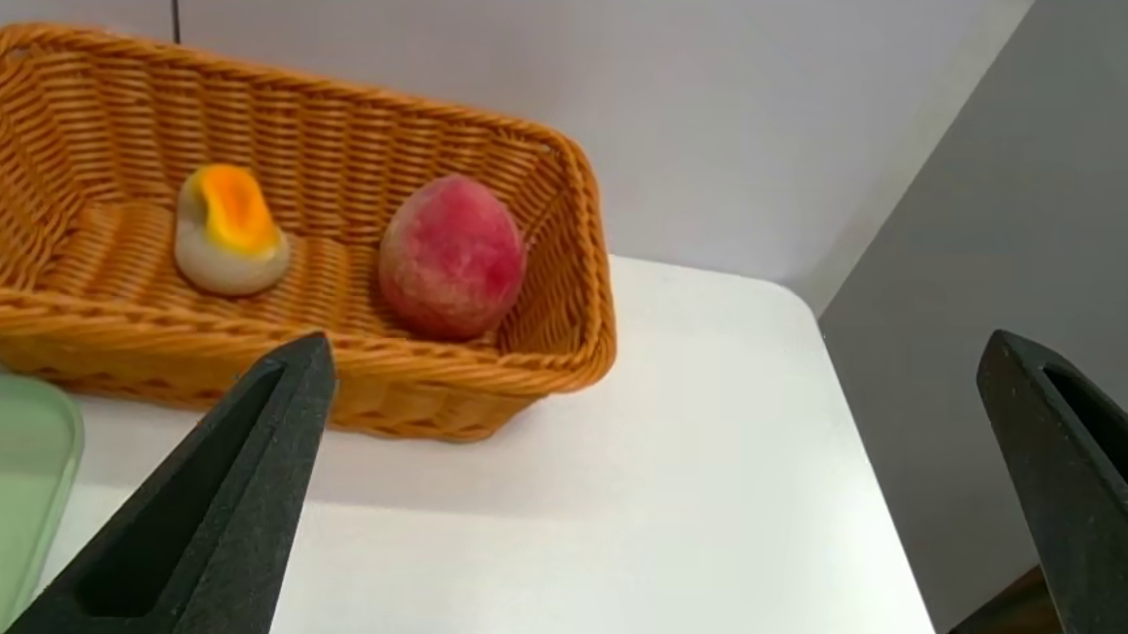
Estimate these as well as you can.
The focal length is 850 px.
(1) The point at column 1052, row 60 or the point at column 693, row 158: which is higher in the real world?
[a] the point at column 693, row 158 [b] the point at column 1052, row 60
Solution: b
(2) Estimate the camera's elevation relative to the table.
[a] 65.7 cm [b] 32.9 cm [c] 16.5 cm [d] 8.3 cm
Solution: b
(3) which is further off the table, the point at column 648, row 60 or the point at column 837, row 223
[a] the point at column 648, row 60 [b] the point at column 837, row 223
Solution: a
